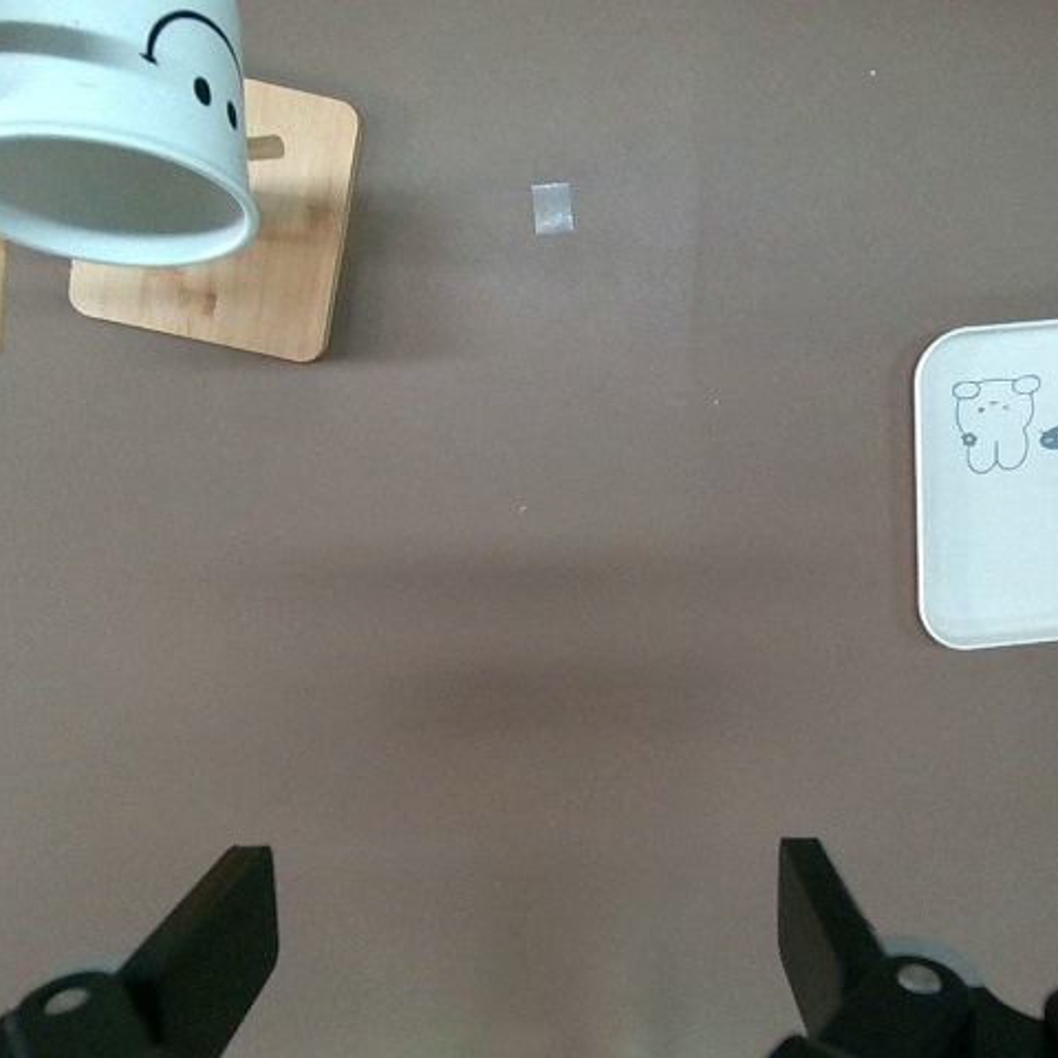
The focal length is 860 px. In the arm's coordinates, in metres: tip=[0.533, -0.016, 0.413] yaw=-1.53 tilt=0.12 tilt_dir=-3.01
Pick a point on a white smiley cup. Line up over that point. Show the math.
White smiley cup: at (98, 122)
Spot straight below the gripper: (564, 502)
Offset right in the image ≈ -0.131 m
Offset up in the image ≈ 0.166 m
Image right, in the arm's axes = (cos(yaw), sin(yaw)) = (cos(-1.53), sin(-1.53)) = (0.041, -0.999)
Image up, in the arm's axes = (-sin(yaw), cos(yaw)) = (0.999, 0.041)
Move = offset right × image right + offset up × image up = -0.131 × (0.041, -0.999) + 0.166 × (0.999, 0.041) = (0.160, 0.138) m
New position = tip + move = (0.533, -0.016) + (0.160, 0.138) = (0.693, 0.122) m
Length of the move = √(0.160² + 0.138²) = 0.211 m
Already lined up (within 0.02 m)? 0.211 ≥ 0.02, so no
